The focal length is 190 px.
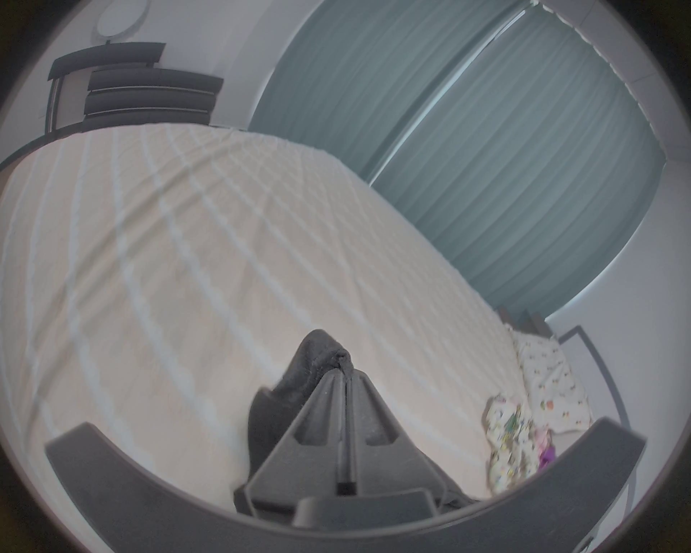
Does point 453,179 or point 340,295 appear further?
point 453,179

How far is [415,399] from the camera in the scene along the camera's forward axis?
25.2cm

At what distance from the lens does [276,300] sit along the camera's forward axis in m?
0.233

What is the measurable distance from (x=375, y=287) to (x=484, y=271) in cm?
127.9

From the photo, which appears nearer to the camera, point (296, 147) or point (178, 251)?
point (178, 251)

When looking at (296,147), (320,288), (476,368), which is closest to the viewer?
(320,288)

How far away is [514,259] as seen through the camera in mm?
1064

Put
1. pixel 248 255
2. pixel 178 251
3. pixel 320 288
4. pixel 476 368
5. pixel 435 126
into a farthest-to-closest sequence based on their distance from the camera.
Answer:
pixel 435 126, pixel 476 368, pixel 320 288, pixel 248 255, pixel 178 251

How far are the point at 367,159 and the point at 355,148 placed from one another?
5.44 inches

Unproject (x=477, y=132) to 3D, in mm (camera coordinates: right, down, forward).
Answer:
(864, -941, 863)

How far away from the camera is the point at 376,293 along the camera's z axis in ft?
1.222

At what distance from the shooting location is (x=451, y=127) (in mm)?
929

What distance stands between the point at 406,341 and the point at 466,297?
2.111 feet

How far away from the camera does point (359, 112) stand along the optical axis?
1.127m

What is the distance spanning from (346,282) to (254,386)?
22.5 centimetres

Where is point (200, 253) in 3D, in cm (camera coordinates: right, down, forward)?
(-18.7, -3.0, 20.4)

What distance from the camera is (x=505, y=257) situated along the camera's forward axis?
109.3cm

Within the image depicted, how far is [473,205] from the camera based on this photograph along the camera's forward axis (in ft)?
3.536

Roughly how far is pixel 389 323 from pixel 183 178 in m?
0.473

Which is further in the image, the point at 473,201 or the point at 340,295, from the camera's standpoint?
the point at 473,201

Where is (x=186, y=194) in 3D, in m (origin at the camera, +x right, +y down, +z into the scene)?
(-0.265, -0.137, 0.238)

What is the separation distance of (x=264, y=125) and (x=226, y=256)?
2092 millimetres

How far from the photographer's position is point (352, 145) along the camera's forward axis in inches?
49.76
